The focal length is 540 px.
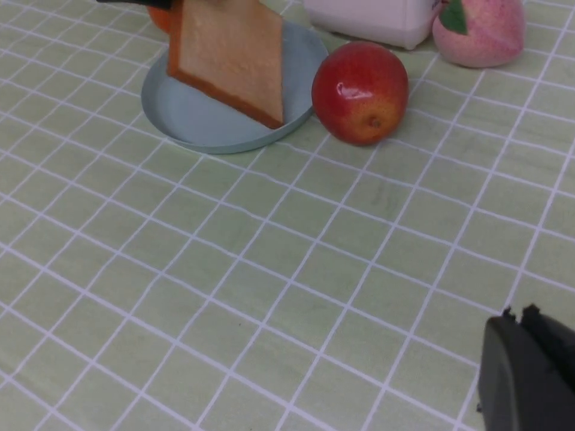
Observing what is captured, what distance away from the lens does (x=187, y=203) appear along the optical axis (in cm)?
46.9

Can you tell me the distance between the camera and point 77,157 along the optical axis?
53.3 cm

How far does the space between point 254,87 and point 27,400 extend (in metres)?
0.301

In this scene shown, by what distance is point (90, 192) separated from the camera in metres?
0.501

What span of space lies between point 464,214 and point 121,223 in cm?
28.3

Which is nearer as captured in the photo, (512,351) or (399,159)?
(512,351)

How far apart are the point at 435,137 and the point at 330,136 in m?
0.090

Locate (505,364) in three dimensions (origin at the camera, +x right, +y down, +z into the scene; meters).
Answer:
(0.036, 0.025, 0.090)

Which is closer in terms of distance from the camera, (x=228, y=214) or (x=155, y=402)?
(x=155, y=402)

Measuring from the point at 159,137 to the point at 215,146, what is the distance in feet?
0.242

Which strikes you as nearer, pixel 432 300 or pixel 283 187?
pixel 432 300

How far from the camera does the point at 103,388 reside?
380mm

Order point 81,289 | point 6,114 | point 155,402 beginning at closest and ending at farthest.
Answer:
point 155,402
point 81,289
point 6,114

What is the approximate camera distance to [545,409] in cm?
7.9

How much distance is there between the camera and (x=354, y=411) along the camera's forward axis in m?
0.336

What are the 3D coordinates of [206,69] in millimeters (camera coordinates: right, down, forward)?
(-65, -117, 442)

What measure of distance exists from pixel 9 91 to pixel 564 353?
0.659 meters

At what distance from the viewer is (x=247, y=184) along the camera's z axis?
18.50 inches

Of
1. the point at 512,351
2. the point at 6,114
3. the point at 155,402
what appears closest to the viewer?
the point at 512,351

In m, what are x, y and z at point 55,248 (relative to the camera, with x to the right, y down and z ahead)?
(-0.196, 0.028, 0.467)

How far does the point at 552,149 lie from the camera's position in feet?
1.411

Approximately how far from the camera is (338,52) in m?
0.437

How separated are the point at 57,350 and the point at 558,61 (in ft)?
1.592
